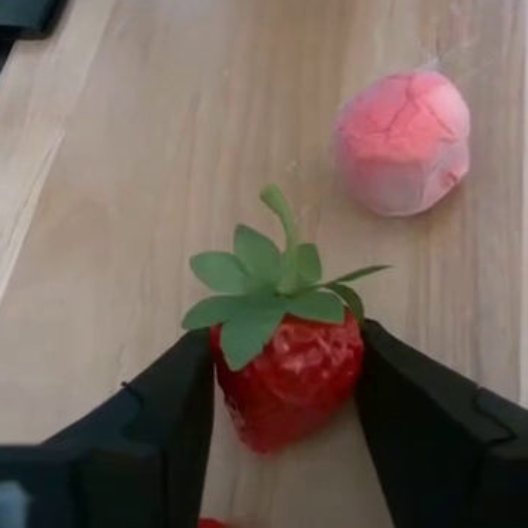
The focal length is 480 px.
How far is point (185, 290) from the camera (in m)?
0.11
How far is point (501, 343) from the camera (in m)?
0.09
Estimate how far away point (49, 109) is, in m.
0.14
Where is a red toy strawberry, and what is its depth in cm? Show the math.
Position in the image: (279, 318)
Edges: (190, 262), (353, 384)
Span in pixels = √((353 − 190)² + (384 − 262)²) = 204 px
Real span ≈ 3.9 cm
Distance = focal length × real span / span in pixels = 480 × 3.9 / 204 = 9.2 cm
